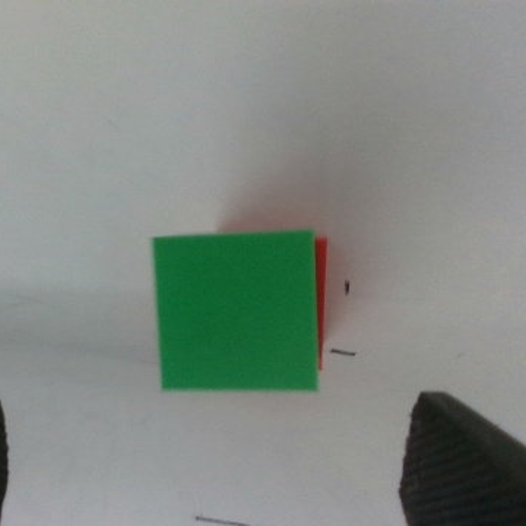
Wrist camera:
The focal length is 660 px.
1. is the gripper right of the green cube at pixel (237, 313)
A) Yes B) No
B)
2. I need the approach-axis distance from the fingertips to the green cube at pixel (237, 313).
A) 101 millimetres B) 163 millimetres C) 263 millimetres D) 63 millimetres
A)
